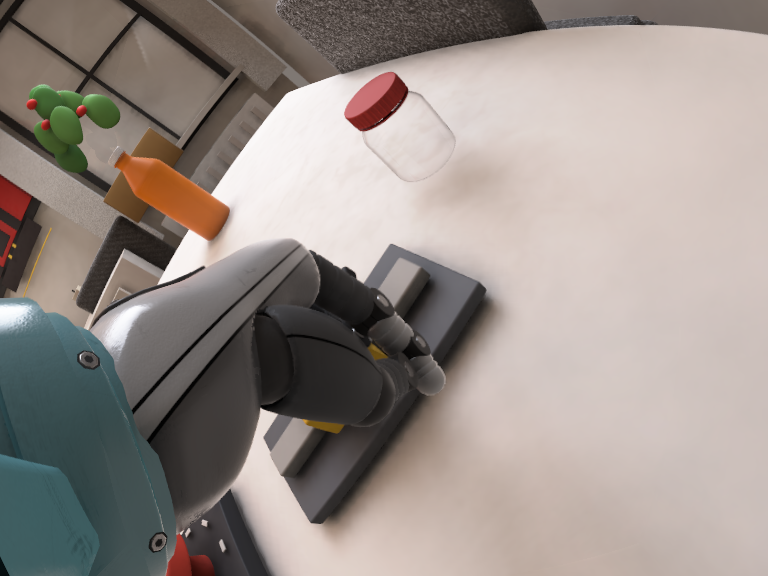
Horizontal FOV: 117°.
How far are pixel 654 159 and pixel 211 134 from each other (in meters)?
2.59

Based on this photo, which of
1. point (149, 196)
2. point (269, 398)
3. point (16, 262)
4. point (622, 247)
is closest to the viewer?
point (269, 398)

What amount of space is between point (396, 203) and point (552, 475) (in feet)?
0.89

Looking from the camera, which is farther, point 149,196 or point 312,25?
point 149,196

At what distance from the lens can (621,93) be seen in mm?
231

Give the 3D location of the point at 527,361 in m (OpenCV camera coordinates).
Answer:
(0.081, 0.042, 0.201)

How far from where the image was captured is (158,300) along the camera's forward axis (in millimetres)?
66

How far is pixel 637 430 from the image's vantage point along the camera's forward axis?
14.3 centimetres

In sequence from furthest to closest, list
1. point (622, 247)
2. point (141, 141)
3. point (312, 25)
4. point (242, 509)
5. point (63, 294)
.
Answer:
point (63, 294) > point (141, 141) > point (312, 25) > point (242, 509) > point (622, 247)

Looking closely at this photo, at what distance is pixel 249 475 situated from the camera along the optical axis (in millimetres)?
312

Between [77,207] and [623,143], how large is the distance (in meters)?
2.53

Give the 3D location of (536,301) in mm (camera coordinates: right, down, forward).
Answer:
(92, 8, 214)

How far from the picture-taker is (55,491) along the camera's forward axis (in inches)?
0.84

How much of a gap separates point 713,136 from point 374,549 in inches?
13.71

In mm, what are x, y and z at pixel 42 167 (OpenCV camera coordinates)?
(-2006, -708, 1491)

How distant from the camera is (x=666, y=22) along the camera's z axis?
0.62 m

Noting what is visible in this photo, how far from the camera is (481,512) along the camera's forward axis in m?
0.17

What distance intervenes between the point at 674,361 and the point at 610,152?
0.15 meters

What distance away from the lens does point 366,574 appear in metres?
0.19

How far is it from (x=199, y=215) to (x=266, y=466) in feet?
1.81

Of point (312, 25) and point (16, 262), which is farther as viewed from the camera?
point (16, 262)

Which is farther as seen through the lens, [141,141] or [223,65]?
[223,65]

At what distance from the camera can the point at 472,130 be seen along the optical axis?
331mm
